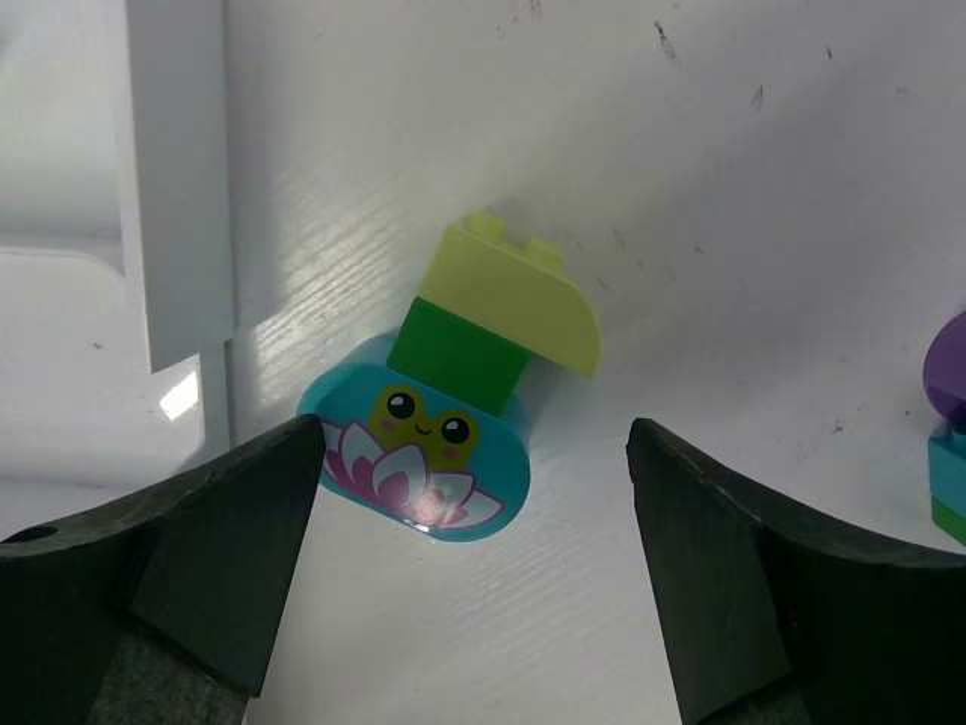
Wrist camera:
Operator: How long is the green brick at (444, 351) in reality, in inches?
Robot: 1.2 inches.
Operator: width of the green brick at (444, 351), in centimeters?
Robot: 1.8 centimeters.
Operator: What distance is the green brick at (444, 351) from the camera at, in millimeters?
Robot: 143 millimeters.
